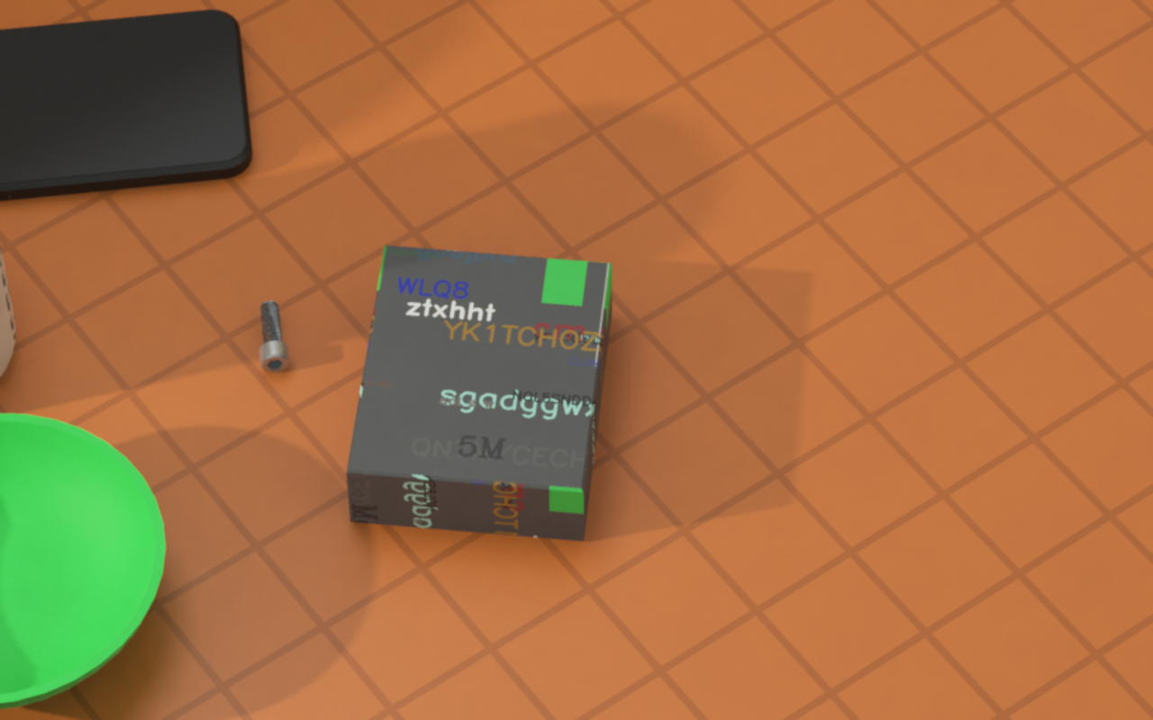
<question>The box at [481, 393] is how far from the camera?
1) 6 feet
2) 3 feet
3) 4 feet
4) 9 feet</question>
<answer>3) 4 feet</answer>
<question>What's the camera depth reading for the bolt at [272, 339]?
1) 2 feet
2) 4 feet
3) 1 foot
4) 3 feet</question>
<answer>2) 4 feet</answer>
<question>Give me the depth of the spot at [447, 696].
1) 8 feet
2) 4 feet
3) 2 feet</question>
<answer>2) 4 feet</answer>
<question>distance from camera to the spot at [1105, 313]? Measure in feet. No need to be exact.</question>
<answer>4 feet</answer>
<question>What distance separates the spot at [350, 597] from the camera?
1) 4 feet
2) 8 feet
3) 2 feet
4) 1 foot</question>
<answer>1) 4 feet</answer>
